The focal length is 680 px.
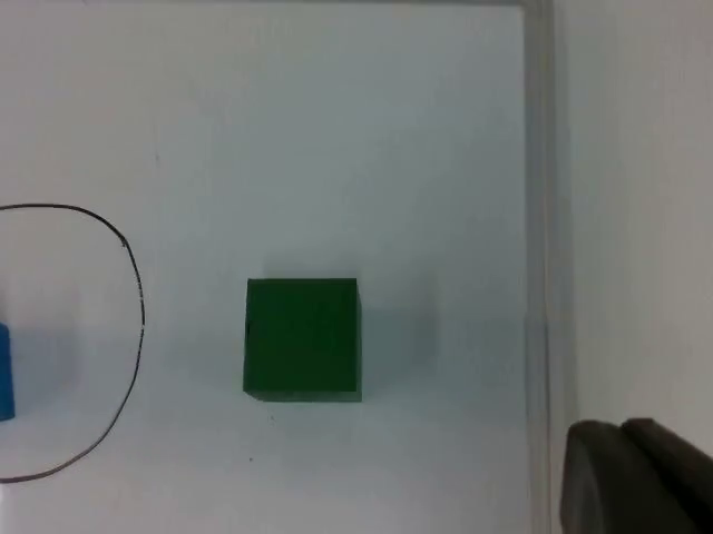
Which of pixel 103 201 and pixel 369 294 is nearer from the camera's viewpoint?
pixel 369 294

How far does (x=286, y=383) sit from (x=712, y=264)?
0.224 metres

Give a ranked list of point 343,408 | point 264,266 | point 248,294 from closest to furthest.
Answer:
point 248,294 → point 343,408 → point 264,266

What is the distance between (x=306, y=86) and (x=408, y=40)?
0.065 metres

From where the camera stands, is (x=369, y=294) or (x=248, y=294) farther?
(x=369, y=294)

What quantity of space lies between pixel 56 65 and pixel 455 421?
31.2cm

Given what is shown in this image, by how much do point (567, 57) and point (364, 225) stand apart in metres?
0.154

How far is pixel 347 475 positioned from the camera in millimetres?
325

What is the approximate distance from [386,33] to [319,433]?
0.233 metres

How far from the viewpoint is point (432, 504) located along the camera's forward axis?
1.046 ft

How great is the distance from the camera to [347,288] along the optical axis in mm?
299

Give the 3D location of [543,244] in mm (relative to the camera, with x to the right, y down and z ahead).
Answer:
(98, -22, 355)

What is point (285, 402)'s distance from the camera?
0.337m

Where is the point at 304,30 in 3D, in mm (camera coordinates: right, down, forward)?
(-30, -152, 404)

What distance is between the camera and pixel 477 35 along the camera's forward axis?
39.5 cm

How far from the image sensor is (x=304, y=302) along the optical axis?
29.8 centimetres

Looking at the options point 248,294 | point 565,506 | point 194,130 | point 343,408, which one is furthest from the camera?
point 194,130

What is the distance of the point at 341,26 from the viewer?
403mm

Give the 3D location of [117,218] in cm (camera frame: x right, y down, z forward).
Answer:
(-13.1, -3.7, 37.5)

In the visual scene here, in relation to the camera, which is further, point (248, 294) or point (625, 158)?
point (625, 158)

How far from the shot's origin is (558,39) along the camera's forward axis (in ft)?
1.296

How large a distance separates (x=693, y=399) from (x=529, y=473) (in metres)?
0.087

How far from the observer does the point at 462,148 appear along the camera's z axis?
0.373 metres
